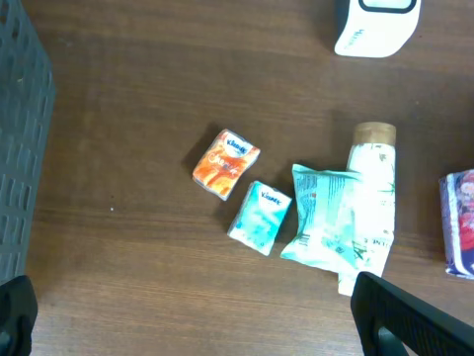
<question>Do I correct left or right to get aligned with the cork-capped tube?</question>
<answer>right</answer>
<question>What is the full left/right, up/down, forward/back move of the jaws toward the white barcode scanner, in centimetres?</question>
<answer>22.8 right, 7.2 up and 37.8 forward</answer>
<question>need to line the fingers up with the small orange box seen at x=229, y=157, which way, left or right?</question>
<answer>right</answer>
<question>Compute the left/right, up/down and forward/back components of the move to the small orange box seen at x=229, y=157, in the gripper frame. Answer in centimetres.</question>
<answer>4.0 right, 7.9 down and 29.6 forward</answer>
